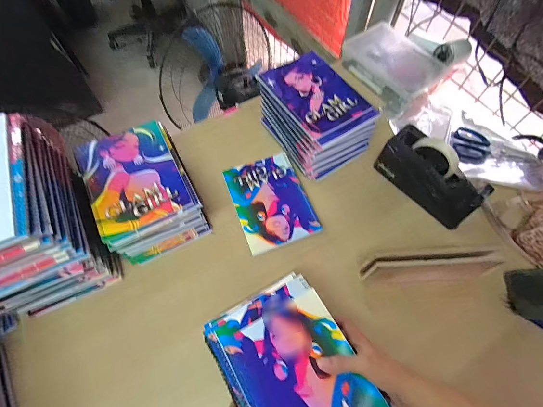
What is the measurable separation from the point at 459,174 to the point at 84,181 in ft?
2.18

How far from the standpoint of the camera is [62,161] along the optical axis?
495mm

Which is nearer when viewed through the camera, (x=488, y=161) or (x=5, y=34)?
(x=488, y=161)

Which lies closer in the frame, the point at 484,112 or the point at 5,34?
the point at 484,112

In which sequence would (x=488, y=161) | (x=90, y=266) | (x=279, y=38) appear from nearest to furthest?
(x=90, y=266)
(x=488, y=161)
(x=279, y=38)

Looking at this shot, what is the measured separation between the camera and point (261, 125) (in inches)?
27.56

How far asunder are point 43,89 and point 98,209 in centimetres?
183.7

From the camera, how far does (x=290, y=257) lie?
559mm

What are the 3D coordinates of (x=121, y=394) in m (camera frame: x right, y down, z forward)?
(-0.247, 0.314, 0.481)

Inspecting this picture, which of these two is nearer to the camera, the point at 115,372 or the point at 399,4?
the point at 115,372

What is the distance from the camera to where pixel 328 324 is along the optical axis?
39.9 centimetres

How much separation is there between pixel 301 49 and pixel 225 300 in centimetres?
115.2

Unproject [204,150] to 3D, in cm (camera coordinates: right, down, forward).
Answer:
(-15.2, -12.1, 66.6)

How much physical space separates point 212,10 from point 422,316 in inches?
84.97

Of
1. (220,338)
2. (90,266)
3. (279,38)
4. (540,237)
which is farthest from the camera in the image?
(279,38)

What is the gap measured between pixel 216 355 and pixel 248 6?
1.79 meters

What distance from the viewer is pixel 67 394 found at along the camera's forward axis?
1.558ft

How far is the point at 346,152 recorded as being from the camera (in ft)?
2.04

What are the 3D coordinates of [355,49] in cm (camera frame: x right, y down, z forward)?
(21.4, -39.5, 75.0)

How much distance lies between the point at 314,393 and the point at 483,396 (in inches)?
12.70

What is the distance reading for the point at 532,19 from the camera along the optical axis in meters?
0.60

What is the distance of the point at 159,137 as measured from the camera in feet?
1.75

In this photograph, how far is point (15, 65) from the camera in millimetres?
1654
